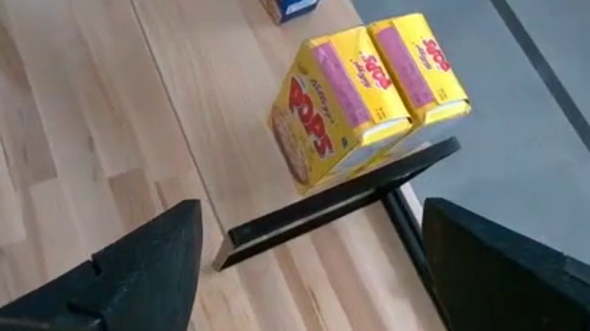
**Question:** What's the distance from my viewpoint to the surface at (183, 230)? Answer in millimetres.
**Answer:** 89 millimetres.

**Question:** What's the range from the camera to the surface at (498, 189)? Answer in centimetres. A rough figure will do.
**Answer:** That's 161 centimetres.

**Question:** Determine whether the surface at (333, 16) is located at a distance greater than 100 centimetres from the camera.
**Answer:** No.

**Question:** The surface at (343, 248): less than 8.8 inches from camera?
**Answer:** No.

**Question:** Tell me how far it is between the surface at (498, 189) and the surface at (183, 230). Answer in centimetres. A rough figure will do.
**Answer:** Looks like 168 centimetres.

